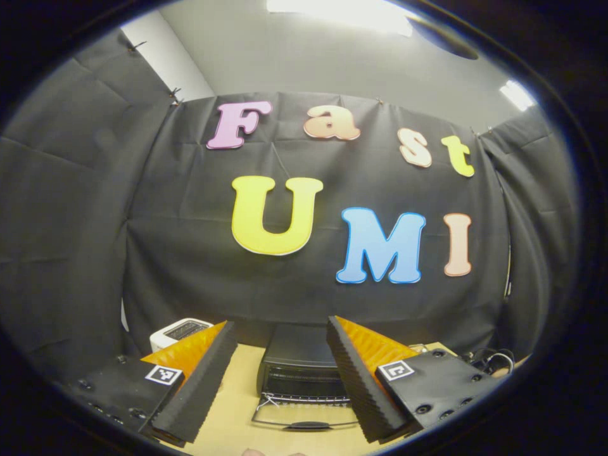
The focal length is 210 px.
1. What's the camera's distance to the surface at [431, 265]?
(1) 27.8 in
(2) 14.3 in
1
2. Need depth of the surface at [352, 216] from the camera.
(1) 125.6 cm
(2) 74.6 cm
2
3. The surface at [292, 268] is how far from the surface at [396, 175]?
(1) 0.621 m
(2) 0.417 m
1
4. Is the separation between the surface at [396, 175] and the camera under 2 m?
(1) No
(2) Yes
2
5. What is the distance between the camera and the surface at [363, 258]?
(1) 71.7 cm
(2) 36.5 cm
1
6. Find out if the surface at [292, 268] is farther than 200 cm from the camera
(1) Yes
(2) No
2
